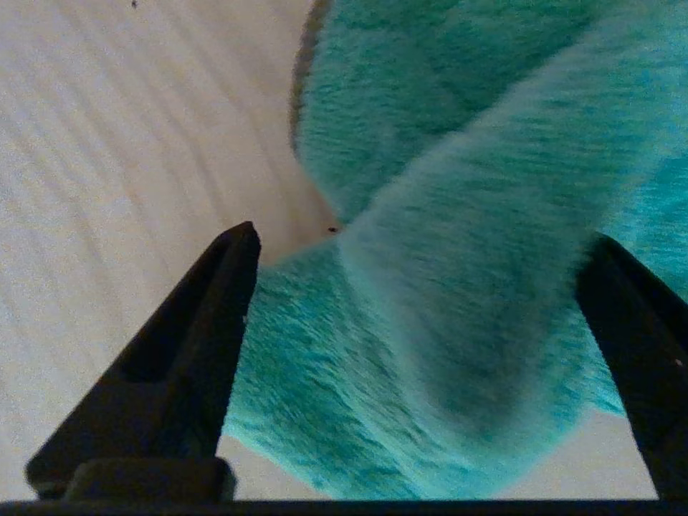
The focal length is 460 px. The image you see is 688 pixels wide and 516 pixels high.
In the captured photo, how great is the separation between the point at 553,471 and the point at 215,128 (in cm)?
15.8

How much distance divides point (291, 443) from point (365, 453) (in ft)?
0.067

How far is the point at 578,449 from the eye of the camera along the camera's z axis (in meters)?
0.142

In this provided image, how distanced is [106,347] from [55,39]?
0.104 m

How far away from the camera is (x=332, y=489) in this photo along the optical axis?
0.412 ft

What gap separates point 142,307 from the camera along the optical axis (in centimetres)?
16.2

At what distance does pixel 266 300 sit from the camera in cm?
12.9

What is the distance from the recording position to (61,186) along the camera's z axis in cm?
16.3

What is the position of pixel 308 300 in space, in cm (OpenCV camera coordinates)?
(-0.9, 1.2, 12.8)

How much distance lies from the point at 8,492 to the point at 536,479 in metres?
0.182

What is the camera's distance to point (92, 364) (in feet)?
0.541

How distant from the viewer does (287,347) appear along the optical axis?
12.7cm

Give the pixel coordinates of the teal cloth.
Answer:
[463, 216]

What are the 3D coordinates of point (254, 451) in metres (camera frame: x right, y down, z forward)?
(-0.024, 0.054, 0.129)

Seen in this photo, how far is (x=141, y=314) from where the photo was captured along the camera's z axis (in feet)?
0.531
